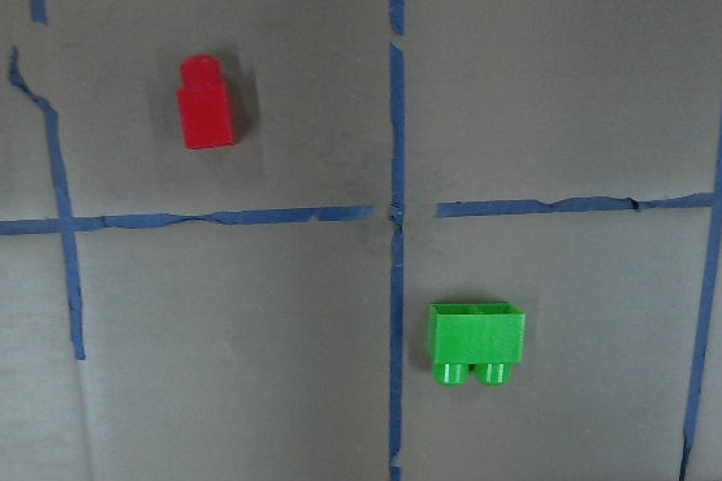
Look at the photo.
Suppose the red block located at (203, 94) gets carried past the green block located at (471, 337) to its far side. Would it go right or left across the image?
right
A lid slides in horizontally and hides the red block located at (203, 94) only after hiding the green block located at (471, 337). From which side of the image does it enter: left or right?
right
